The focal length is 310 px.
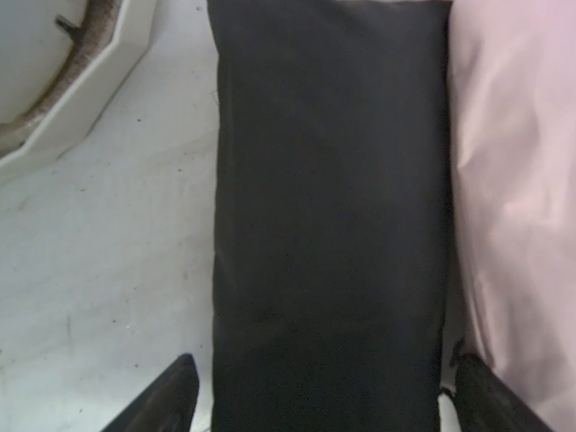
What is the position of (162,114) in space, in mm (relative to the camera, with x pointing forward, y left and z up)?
(115, 43, 34)

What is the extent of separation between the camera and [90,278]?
0.392 feet

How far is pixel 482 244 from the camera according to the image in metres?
0.075

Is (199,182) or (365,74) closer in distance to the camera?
(365,74)

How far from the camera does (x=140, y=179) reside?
117 millimetres

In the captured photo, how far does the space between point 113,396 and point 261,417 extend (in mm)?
62

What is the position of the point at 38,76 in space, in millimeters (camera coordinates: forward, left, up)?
(106, 76, 41)

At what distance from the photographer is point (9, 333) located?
12.2 cm

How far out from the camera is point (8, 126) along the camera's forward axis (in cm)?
11.4

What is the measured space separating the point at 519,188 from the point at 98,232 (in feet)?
0.435

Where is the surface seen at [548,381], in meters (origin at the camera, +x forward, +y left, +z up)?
(0.072, -0.066, -0.039)

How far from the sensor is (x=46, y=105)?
0.374ft

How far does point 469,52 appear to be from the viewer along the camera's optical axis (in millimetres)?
73

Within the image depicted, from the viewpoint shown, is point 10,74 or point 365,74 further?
point 10,74

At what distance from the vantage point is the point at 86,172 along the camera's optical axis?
11.8 cm

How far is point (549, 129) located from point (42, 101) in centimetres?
15.3

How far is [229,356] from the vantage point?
89 mm

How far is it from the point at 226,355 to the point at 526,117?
98 millimetres

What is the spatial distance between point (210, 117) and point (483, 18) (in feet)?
0.293

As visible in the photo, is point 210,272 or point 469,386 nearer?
point 469,386

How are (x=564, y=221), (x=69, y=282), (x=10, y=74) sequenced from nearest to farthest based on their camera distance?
(x=564, y=221) → (x=10, y=74) → (x=69, y=282)

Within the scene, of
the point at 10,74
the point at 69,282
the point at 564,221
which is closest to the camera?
the point at 564,221

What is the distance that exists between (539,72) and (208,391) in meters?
0.137
